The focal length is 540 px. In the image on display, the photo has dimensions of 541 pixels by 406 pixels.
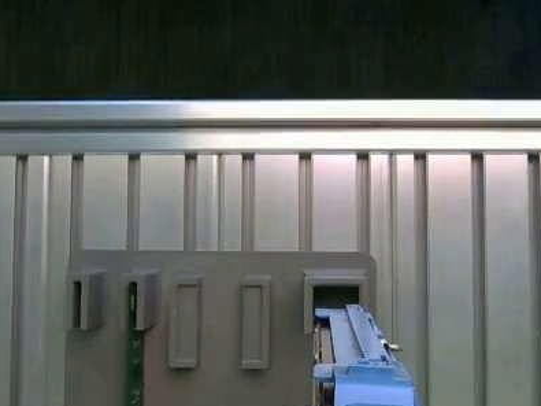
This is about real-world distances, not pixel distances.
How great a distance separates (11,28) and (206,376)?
1.193 m

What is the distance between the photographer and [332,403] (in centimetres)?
12.4

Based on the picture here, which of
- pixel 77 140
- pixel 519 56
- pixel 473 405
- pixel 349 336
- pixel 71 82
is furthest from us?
pixel 71 82

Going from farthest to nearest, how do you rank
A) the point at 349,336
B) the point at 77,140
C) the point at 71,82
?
1. the point at 71,82
2. the point at 77,140
3. the point at 349,336

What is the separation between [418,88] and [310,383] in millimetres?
957

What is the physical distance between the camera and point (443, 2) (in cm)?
118.7

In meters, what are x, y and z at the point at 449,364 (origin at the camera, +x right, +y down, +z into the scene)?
(0.122, 0.110, 0.357)

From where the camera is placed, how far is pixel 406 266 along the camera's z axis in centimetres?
36.4

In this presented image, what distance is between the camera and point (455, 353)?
357 mm

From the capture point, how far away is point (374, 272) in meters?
0.361

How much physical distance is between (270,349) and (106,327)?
4.36 inches

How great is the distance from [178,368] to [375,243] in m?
0.155

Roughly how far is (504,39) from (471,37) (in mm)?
75

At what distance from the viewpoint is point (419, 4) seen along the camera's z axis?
119.2cm

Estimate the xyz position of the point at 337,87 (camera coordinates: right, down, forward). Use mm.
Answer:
(151, -258, 1202)

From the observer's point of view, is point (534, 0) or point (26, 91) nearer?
point (534, 0)

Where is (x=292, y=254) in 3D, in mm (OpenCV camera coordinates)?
(15, 34, 364)

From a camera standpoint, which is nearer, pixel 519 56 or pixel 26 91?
pixel 519 56

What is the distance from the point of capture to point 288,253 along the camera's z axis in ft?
1.194

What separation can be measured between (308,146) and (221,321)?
0.132 meters

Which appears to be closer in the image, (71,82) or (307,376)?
(307,376)

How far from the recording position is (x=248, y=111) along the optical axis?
37.7 cm

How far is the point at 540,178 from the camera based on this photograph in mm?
358
